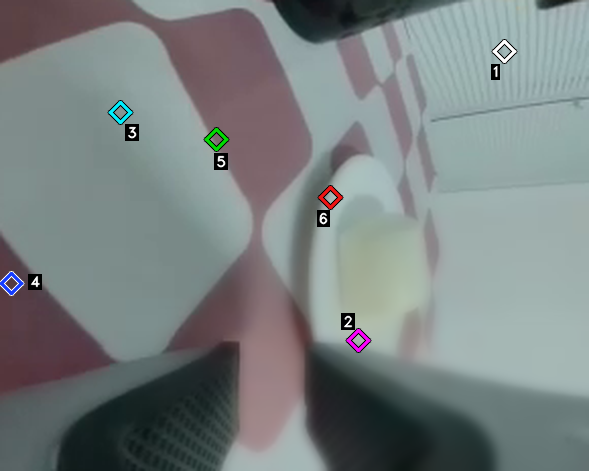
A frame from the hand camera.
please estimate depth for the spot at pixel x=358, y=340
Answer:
around 194 millimetres
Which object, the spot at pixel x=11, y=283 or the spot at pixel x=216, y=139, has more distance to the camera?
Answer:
the spot at pixel x=216, y=139
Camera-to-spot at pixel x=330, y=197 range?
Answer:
around 165 millimetres
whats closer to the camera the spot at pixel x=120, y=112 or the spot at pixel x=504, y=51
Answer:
the spot at pixel x=120, y=112
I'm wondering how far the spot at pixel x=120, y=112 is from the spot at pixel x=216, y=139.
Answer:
around 39 millimetres
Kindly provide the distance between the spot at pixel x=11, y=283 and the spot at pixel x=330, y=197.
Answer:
around 142 millimetres
